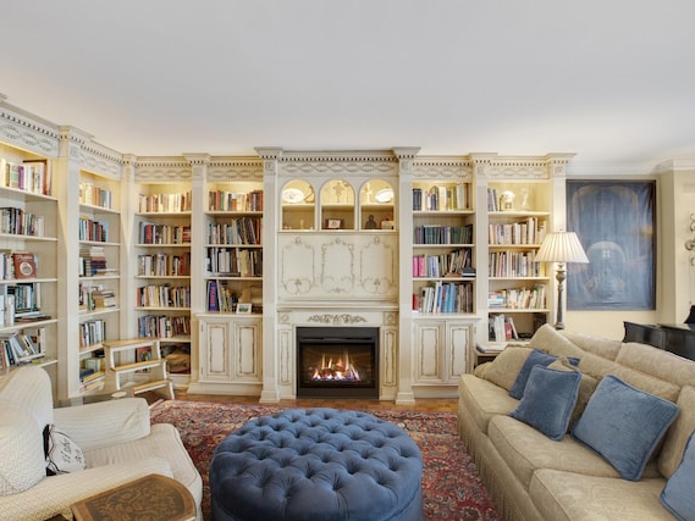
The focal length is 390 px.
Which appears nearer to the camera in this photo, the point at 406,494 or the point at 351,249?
the point at 406,494

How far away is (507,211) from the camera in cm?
421

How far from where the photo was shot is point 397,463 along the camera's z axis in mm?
1911

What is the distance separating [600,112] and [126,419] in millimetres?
3827

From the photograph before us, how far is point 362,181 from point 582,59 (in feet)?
7.33

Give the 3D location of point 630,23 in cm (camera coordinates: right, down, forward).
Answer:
(135, -113, 188)

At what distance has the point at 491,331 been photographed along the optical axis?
4241 millimetres

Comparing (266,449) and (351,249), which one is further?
(351,249)

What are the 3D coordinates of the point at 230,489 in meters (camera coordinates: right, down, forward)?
(-0.52, 1.02, 1.71)

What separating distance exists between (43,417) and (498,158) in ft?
14.0

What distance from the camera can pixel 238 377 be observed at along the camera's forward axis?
409 cm

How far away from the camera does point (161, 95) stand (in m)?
2.65

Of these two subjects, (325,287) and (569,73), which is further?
(325,287)

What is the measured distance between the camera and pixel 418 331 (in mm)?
4048

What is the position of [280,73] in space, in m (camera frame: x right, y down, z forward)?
(-0.41, -1.14, 2.36)

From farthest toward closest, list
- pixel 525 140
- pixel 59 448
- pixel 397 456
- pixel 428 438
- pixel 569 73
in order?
1. pixel 525 140
2. pixel 428 438
3. pixel 569 73
4. pixel 397 456
5. pixel 59 448

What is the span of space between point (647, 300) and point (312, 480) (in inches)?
175

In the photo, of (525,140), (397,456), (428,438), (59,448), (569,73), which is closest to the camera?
(59,448)

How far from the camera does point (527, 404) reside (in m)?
2.30

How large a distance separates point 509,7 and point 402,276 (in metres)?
2.60

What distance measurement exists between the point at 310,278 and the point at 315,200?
83 centimetres

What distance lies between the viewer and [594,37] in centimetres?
199

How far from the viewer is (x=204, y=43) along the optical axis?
2016 mm
